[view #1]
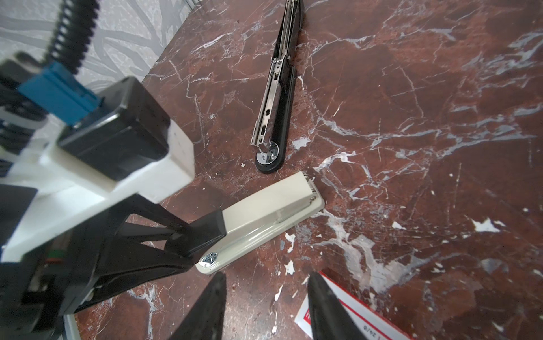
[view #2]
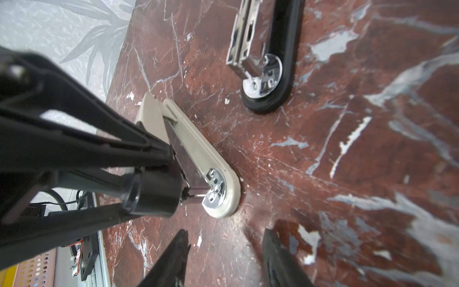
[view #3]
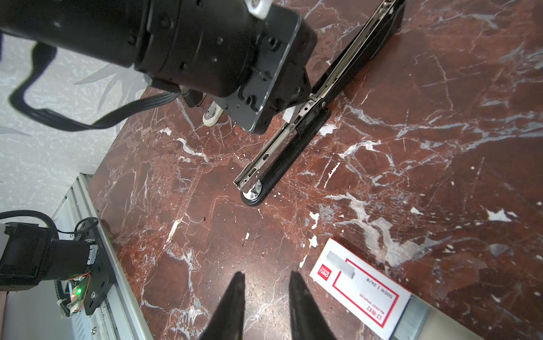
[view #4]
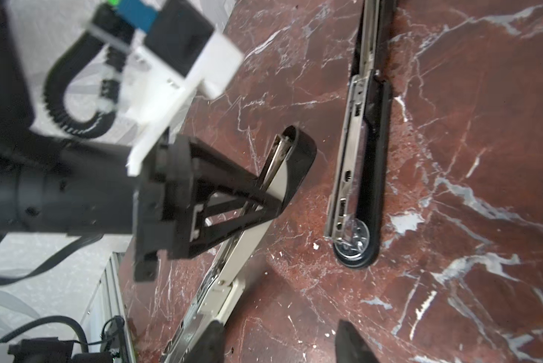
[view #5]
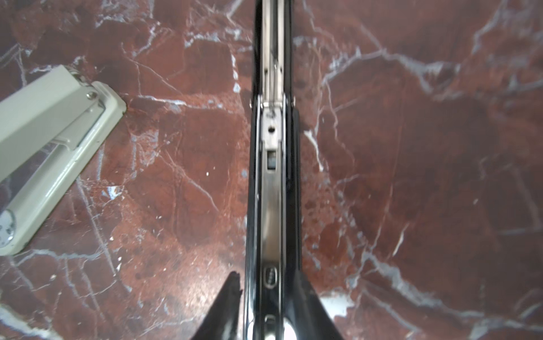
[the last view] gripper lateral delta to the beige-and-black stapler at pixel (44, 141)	5.6 inches left.
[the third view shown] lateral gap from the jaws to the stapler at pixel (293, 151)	1.5 inches right.
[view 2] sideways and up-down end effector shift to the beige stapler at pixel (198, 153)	0.8 inches left, 0.6 inches up.
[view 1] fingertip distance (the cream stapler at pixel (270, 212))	2.8 inches.
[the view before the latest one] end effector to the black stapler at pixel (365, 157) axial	5.4 inches.
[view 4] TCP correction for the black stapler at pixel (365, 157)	3.0 inches right, 0.6 inches up.
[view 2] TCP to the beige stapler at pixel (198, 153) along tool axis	2.5 inches.
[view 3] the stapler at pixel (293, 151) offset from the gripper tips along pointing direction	6.4 inches.
